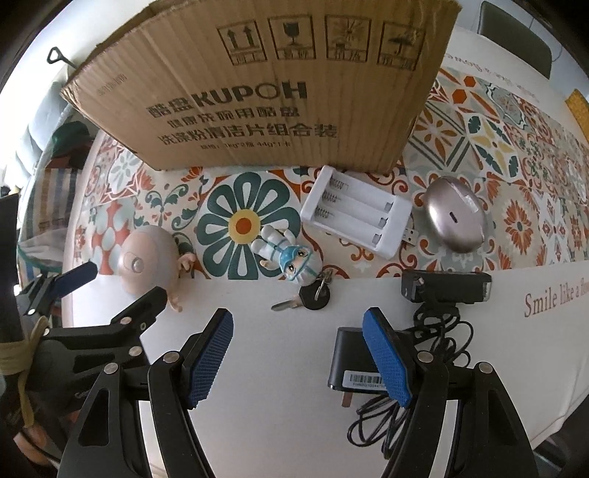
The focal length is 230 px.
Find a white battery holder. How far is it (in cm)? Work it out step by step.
Pixel: (348, 208)
Edges: (310, 190), (405, 233)
Span in the image = √((405 − 310)² + (233 − 190)²) = 104 px
Real span ≈ 7.4 cm
Distance from the camera = focal length × real span ÷ span in the image = 230 × 7.4 ÷ 104 = 16.4 cm
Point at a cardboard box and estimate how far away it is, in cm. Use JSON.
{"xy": [195, 82], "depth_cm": 8.3}
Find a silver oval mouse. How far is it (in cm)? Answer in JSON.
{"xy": [455, 211], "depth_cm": 13.2}
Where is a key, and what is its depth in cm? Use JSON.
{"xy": [305, 298], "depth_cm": 16.0}
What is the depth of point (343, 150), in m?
0.141
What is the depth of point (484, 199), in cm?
15.7
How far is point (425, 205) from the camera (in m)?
0.150
